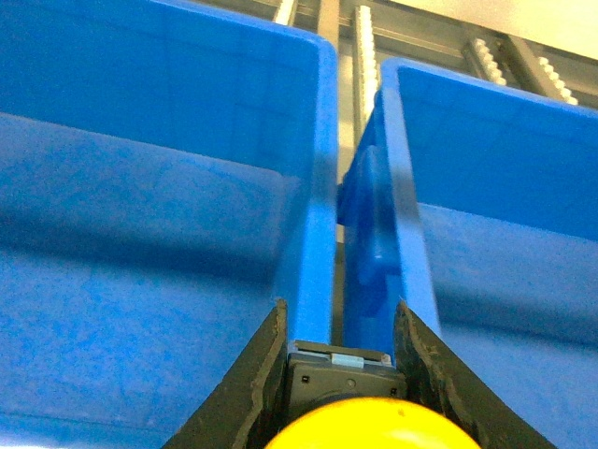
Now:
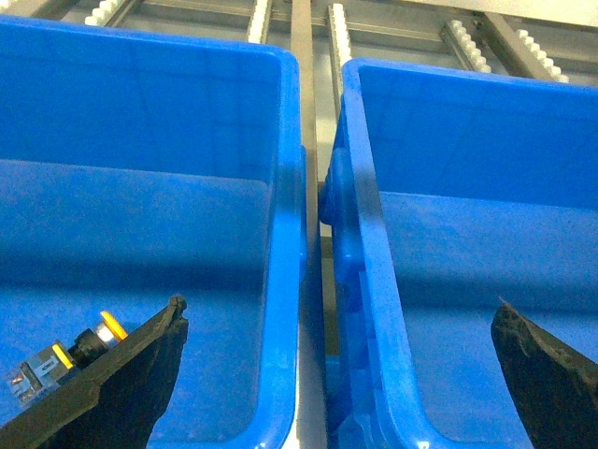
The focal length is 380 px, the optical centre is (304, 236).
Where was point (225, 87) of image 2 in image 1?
[257, 69]
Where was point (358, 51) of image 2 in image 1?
[380, 57]
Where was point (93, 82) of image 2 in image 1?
[120, 45]
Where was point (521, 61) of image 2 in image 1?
[541, 87]
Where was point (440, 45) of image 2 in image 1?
[461, 62]
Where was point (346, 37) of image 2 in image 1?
[371, 41]
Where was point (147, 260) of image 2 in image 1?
[151, 238]
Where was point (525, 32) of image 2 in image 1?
[546, 60]
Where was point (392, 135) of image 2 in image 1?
[418, 141]
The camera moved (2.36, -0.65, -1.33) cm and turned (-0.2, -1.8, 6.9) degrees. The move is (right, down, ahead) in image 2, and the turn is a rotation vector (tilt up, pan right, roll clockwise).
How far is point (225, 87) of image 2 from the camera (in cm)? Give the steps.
Match in image 1: (257, 69)
Lens distortion: small
Corrected for the turn = (257, 69) rotated by (0.2, 1.8, -6.9) degrees = (249, 74)
Disparity in x = 249 − 225 = 24 px
Pixels from centre = 249 − 304 = -55 px
Depth = (focal length × move right − pixels from centre × move ahead) / disparity = (380 × 2.36 − (-55) × (-1.33)) / 24 = (896.8 − 73.15) / 24 = 823.65 / 24 = 34.3 cm
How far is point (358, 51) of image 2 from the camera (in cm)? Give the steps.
Match in image 1: (380, 57)
Lens distortion: small
Corrected for the turn = (380, 57) rotated by (0.2, 1.8, -6.9) degrees = (370, 46)
Disparity in x = 370 − 358 = 12 px
Pixels from centre = 370 − 304 = 66 px
Depth = (focal length × move right − pixels from centre × move ahead) / disparity = (380 × 2.36 − 66 × (-1.33)) / 12 = (896.8 − (-87.78)) / 12 = 984.58 / 12 = 82.0 cm
